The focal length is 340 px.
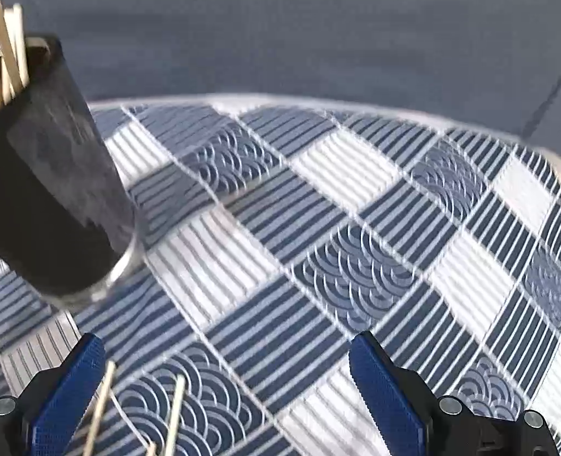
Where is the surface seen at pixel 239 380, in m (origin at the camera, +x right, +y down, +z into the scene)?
(-0.023, 0.094, 0.192)

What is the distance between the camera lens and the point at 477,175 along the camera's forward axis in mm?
296

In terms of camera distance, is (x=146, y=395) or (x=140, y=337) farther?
(x=140, y=337)

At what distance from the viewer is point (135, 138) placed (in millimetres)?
301

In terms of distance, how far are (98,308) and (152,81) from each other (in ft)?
0.77

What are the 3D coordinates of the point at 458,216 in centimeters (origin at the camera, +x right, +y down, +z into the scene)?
(16.0, -1.2, 27.1)

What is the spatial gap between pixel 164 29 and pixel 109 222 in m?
0.20

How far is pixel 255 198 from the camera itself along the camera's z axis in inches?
10.58

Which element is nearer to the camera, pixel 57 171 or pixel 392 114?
pixel 57 171

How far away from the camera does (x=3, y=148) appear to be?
101 mm

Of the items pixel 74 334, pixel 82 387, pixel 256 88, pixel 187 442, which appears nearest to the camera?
pixel 82 387

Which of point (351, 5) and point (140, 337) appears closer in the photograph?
point (140, 337)

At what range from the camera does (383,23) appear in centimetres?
24.7

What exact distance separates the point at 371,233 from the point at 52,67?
0.772 ft

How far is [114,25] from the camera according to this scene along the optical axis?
247 millimetres

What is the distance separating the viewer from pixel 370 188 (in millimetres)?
281

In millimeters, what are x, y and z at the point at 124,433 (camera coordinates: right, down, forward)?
(-92, 129, 165)

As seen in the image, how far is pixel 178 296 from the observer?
0.719 feet

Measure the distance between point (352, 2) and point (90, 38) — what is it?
0.25 metres

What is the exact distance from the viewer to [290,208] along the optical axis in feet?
0.87

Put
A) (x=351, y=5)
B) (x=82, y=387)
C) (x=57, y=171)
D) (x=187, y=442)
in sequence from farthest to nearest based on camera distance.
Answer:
(x=351, y=5), (x=187, y=442), (x=57, y=171), (x=82, y=387)

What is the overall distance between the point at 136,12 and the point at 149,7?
0.01m

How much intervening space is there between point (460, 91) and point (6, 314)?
469 mm
